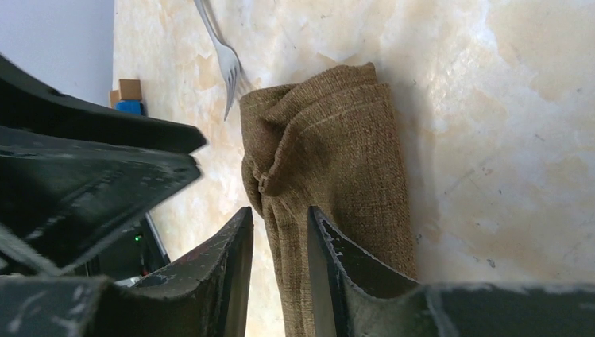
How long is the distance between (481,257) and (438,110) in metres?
0.055

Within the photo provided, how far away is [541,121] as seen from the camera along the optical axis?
0.103 metres

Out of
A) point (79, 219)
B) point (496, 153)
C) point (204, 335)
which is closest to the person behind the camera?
point (204, 335)

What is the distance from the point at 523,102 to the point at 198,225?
0.925ft

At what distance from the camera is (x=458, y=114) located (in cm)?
12.2

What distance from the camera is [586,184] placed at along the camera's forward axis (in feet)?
0.317

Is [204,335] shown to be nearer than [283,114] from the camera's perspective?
Yes

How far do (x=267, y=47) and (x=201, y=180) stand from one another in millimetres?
148

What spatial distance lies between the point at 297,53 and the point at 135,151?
0.097 metres

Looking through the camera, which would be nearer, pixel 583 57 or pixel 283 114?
pixel 583 57

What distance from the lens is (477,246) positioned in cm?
12.2

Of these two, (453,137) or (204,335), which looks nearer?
(204,335)

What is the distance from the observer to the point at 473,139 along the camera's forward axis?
119 mm

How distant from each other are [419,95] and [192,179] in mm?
109

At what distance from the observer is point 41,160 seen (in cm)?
14.2

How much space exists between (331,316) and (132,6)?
466 millimetres

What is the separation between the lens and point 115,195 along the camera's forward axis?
0.159 metres

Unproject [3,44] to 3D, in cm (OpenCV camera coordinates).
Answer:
(-42.9, -18.0, 48.4)

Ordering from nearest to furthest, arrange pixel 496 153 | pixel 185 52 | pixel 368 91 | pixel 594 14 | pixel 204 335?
pixel 204 335 < pixel 594 14 < pixel 496 153 < pixel 368 91 < pixel 185 52

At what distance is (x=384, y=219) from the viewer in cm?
13.8

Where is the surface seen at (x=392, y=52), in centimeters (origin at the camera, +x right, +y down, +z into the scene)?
(3.8, -4.7, 14.0)

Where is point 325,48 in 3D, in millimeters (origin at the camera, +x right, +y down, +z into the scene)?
(14, -59, 169)

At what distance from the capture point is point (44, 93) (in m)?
0.170
